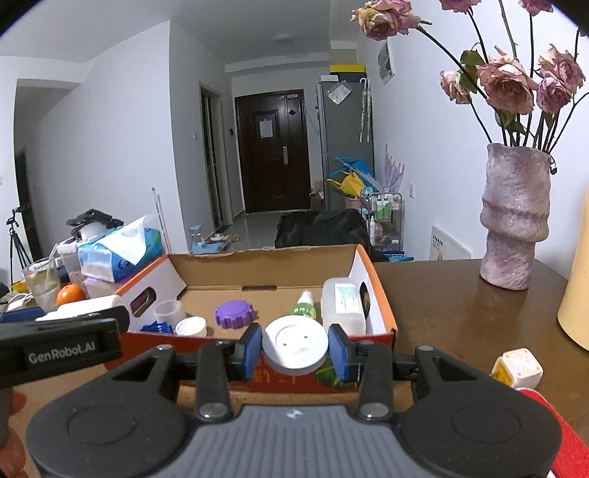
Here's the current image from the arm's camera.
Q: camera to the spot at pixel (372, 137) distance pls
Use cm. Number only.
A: 261.7
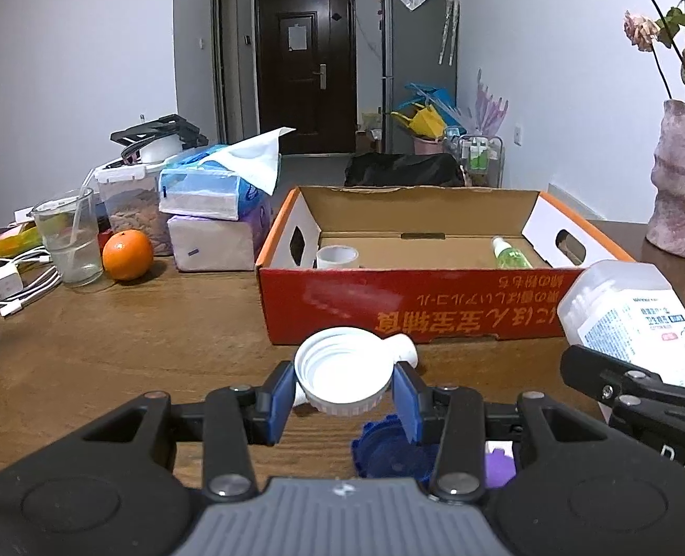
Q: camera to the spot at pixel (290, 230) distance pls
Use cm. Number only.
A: 38.7
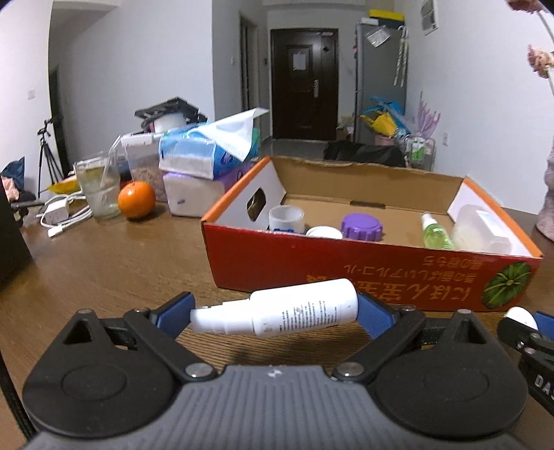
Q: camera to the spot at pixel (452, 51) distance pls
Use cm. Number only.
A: 108.5
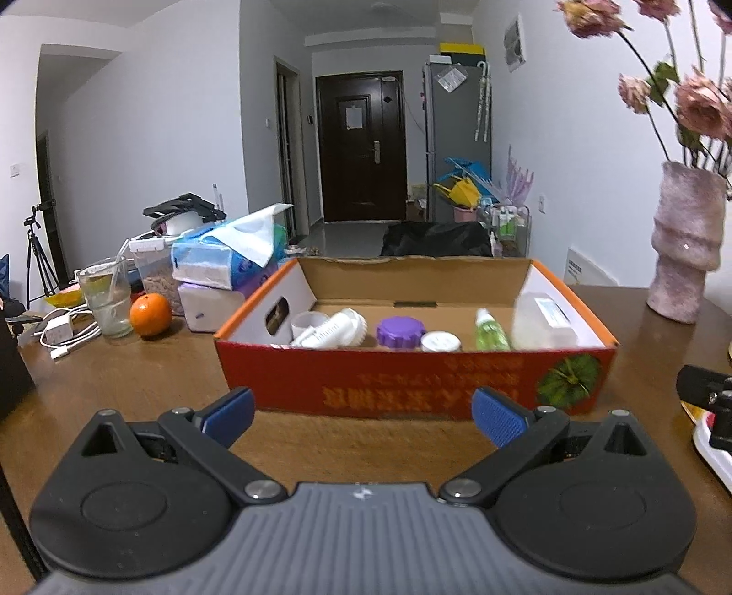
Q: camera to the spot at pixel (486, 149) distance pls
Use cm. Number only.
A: 260.0
